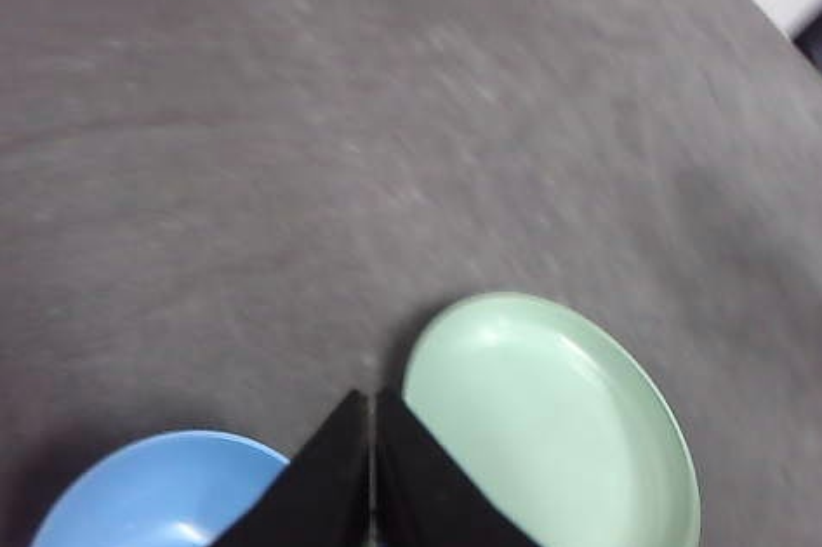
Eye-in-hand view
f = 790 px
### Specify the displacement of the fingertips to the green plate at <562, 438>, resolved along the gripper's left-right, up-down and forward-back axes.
right: 4.7in, down: 9.1in, forward: 12.5in

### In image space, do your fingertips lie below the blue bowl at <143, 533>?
no

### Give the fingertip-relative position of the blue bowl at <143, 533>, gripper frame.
left: 4.2in, down: 7.5in, forward: 7.4in

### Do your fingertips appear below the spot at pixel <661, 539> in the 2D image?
no

